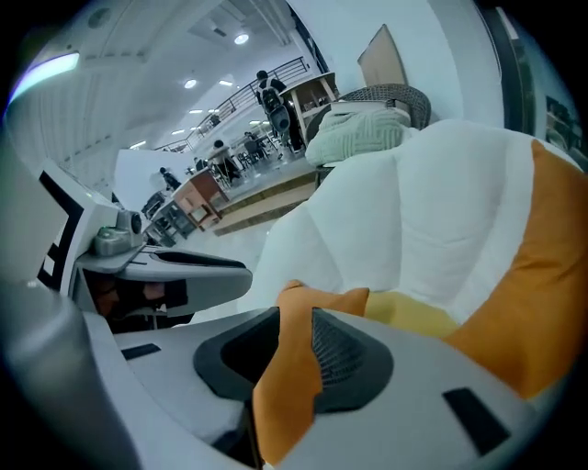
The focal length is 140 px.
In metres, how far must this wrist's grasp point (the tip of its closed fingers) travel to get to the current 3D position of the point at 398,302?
0.286

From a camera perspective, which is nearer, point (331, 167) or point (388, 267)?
point (388, 267)

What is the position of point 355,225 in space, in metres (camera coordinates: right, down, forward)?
(0.139, -0.033, 0.304)

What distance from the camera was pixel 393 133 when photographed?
252 millimetres

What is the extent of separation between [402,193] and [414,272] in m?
0.173

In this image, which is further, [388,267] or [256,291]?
[256,291]

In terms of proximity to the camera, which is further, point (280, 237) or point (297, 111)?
point (297, 111)

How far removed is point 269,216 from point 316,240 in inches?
38.19

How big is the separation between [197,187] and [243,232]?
90.5cm

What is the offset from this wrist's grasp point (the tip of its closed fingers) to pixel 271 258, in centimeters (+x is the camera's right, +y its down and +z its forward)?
(-5.8, -0.1, 27.5)

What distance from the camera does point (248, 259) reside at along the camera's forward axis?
3.549 feet

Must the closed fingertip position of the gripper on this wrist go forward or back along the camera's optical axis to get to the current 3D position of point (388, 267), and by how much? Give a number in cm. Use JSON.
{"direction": "forward", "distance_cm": 17.4}

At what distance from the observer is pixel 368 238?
0.955 feet

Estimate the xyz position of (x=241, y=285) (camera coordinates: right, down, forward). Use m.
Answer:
(-0.048, 0.041, 0.117)

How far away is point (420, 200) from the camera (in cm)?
21.1

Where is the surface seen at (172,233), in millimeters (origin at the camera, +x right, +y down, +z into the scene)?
(-2716, -139, 2490)

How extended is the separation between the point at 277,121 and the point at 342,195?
7.923ft

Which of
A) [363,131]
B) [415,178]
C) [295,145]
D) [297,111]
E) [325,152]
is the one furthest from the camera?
[295,145]

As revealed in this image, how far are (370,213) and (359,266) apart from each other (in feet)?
0.416

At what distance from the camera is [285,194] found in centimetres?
133.0

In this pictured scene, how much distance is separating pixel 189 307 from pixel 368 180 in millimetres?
365

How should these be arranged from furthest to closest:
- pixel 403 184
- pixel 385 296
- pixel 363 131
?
pixel 363 131
pixel 385 296
pixel 403 184

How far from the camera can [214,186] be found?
171.7cm

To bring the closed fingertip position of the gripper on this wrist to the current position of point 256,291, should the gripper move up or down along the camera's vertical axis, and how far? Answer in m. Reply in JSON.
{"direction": "down", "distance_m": 0.094}

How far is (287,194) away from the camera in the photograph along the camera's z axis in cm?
131.3

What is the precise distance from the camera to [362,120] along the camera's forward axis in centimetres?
30.8

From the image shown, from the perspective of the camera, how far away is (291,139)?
6.824 ft
